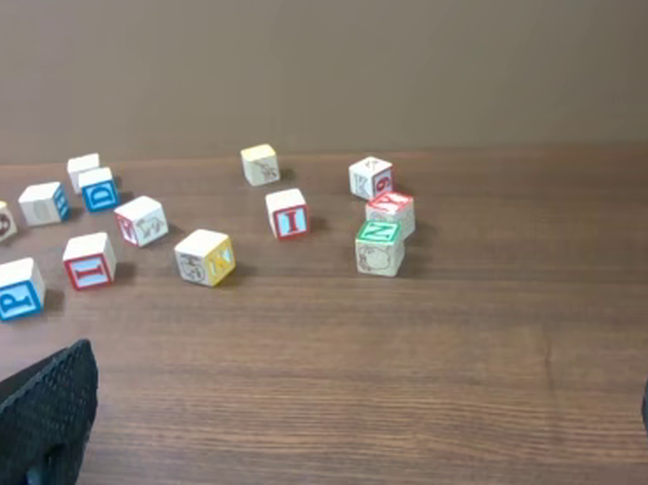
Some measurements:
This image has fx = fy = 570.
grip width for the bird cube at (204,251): 4.3 cm
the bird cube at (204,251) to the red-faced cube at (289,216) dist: 8.2 cm
